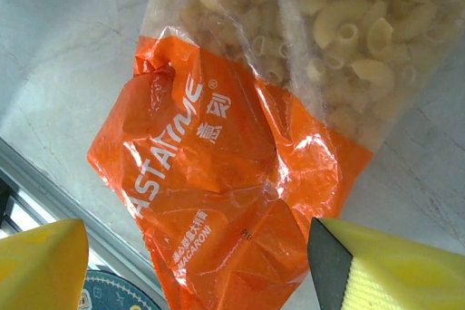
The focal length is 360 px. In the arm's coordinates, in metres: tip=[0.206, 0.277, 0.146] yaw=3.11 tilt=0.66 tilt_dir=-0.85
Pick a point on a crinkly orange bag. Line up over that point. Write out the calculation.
Crinkly orange bag: pixel (308, 6)
Going straight down, the gripper lands at: (288, 172)
Offset right in the picture ≈ 0.014 m
Offset up in the picture ≈ 0.078 m
Picture right, in the arm's axes = (cos(yaw), sin(yaw)) = (cos(3.11), sin(3.11)) = (-1.000, 0.032)
Picture up, in the arm's axes = (-sin(yaw), cos(yaw)) = (-0.032, -1.000)
Move = offset right · picture right + offset up · picture up = 0.014 · (-1.000, 0.032) + 0.078 · (-0.032, -1.000) = (-0.016, -0.078) m
Target = tip + move = (0.206, 0.277) + (-0.016, -0.078) = (0.190, 0.199) m
Distance to move = √((-0.016)² + (-0.078)²) = 0.080 m
Already lined up (within 0.02 m)? 0.080 ≥ 0.02, so no
